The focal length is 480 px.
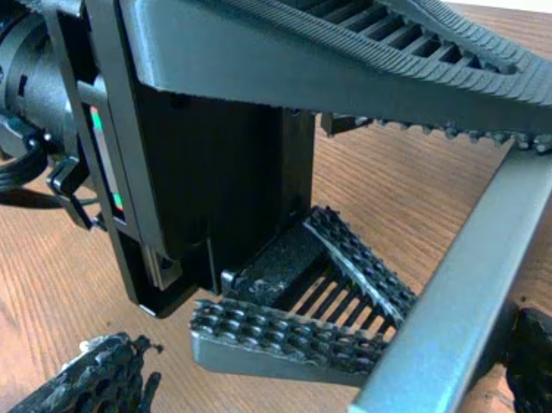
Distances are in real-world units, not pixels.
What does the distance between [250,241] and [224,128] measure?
1.93 inches

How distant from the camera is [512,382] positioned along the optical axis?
8.5 cm

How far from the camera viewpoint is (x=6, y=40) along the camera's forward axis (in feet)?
0.45

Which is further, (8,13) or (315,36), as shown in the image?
(8,13)

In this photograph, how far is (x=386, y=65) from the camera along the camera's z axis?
70 millimetres

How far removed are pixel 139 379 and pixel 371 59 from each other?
0.07m

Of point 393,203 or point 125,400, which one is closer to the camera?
point 125,400

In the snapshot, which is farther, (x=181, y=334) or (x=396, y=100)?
(x=181, y=334)

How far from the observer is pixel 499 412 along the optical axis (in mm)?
252

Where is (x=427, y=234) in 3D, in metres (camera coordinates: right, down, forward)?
(0.109, 0.020, 0.336)

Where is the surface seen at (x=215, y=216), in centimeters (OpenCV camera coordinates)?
(-1.5, 0.3, 12.5)

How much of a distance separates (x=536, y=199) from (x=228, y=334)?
90 mm

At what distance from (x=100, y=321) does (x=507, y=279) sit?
16.70 inches

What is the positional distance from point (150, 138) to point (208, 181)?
2.5 cm

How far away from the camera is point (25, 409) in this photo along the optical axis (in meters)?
0.07

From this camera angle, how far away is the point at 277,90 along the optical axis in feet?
0.24

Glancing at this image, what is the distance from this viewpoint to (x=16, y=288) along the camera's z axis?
0.52 meters

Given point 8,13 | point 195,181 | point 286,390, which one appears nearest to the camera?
point 195,181

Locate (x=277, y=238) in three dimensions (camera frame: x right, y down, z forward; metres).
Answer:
(0.001, 0.010, 0.156)

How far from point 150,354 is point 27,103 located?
11.60 inches

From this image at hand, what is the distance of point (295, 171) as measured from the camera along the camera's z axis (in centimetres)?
14.6

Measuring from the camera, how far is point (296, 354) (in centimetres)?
13.1

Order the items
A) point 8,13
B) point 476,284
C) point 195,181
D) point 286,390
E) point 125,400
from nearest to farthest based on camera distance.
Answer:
point 476,284, point 125,400, point 195,181, point 8,13, point 286,390
